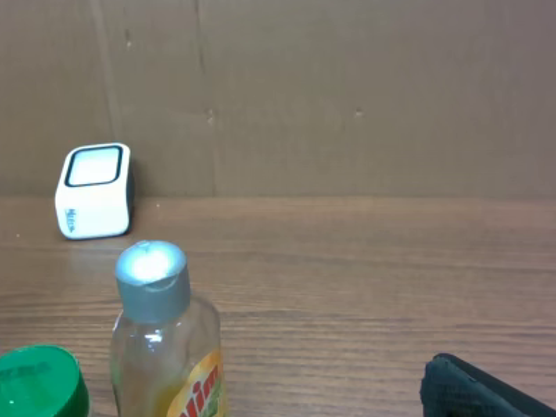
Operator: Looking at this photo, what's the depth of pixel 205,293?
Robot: approximately 0.436 m
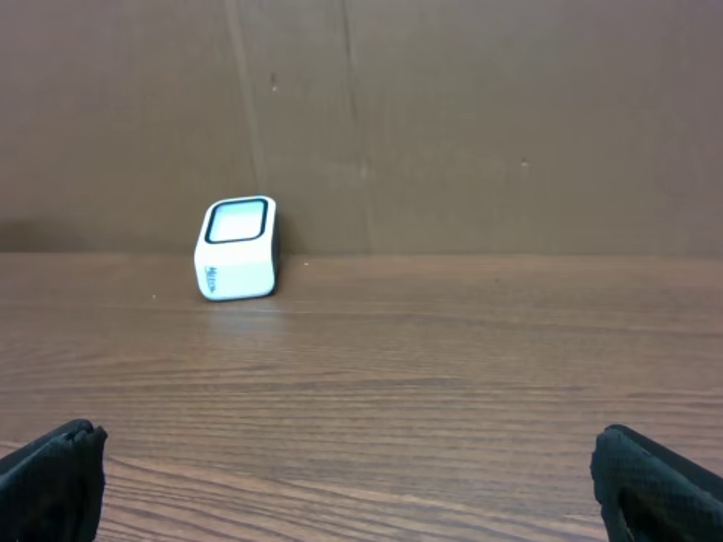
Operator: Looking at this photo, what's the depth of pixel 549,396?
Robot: approximately 0.372 m
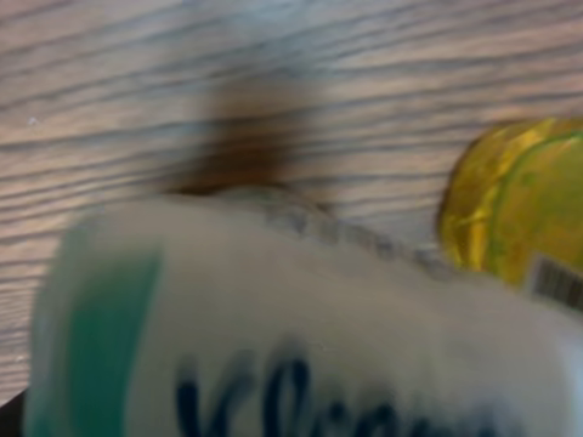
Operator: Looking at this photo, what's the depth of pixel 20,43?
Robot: approximately 0.111 m
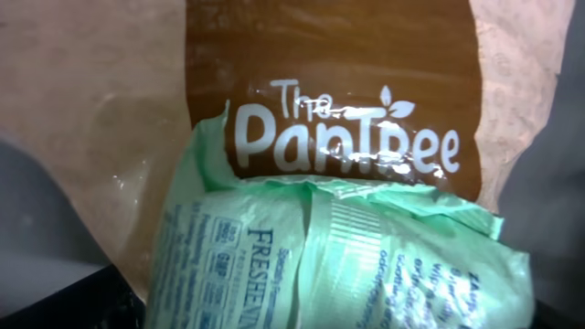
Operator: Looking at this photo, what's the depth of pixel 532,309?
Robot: approximately 0.062 m
